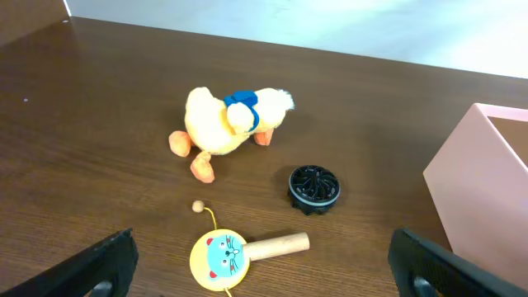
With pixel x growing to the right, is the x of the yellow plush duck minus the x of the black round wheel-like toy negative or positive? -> Negative.
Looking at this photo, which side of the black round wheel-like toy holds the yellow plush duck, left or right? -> Left.
